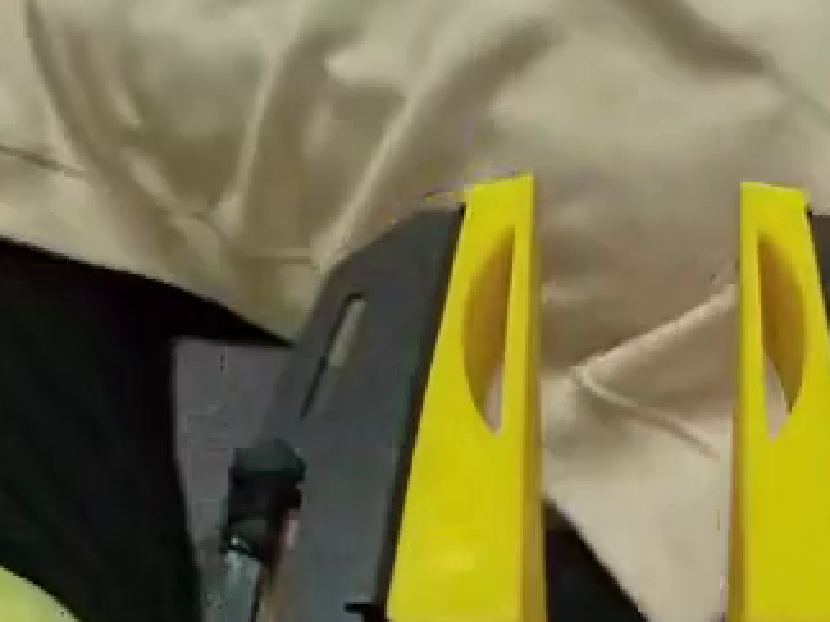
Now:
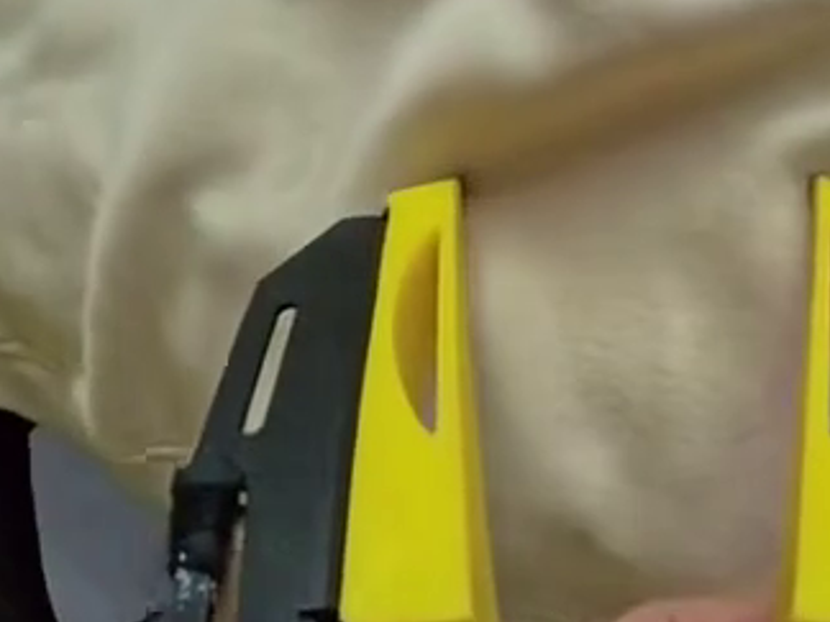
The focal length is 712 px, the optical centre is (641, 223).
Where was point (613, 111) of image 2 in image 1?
out of view
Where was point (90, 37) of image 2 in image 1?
out of view
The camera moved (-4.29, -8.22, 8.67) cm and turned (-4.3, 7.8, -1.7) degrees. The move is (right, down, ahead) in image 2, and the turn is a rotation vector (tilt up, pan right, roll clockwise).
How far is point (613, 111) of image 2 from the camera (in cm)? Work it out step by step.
In image 1: out of view, so can't triangulate
Depth by eye: about 15.4 cm
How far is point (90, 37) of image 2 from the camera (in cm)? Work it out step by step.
In image 1: out of view, so can't triangulate
Depth by eye: about 16.6 cm
